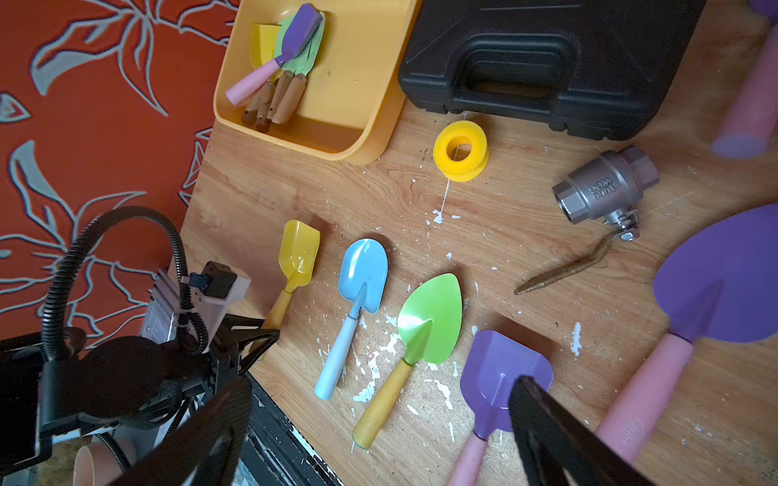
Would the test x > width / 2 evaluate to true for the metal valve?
Yes

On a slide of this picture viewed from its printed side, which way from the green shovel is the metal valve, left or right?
Right

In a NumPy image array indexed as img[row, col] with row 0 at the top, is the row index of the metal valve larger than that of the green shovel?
No

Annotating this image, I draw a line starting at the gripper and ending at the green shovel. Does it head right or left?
Right

